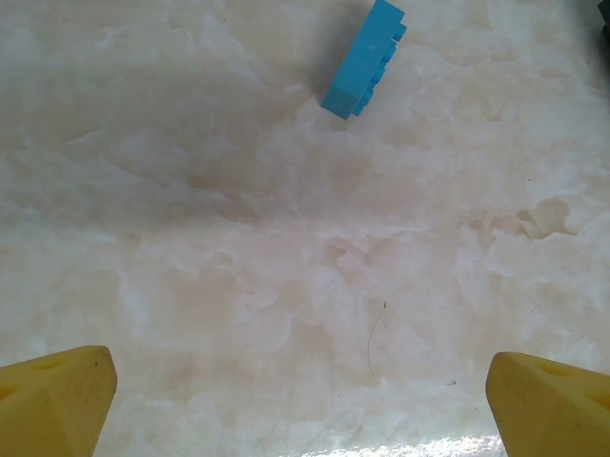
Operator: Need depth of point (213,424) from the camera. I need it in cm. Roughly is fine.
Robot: 21 cm
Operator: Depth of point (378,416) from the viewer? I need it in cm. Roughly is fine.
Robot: 23 cm
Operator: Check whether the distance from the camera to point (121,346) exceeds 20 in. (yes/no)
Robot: no
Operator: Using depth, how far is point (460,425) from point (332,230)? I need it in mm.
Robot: 145 mm
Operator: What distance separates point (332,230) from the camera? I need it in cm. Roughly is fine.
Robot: 23 cm
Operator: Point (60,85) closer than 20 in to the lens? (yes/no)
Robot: yes
